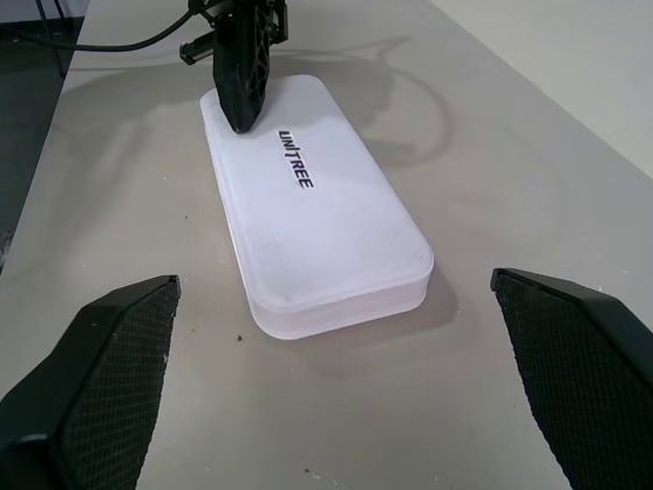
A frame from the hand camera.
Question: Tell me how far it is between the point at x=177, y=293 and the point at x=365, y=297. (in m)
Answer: Approximately 0.109 m

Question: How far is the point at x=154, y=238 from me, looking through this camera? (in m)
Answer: Approximately 0.250 m

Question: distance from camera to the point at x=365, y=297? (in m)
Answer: Approximately 0.196 m

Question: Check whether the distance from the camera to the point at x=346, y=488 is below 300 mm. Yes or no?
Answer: Yes

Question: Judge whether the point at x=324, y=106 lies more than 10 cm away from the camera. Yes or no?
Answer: Yes

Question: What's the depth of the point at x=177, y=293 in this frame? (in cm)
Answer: Approximately 9.9 cm

